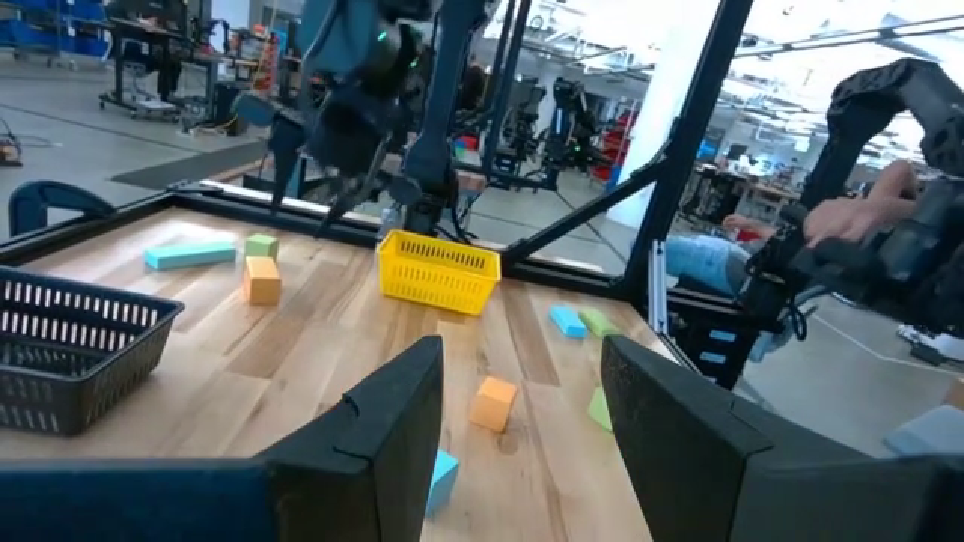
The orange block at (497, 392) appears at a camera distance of 41 centimetres.
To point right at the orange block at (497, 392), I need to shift 0 centimetres to the left and 17 centimetres down.
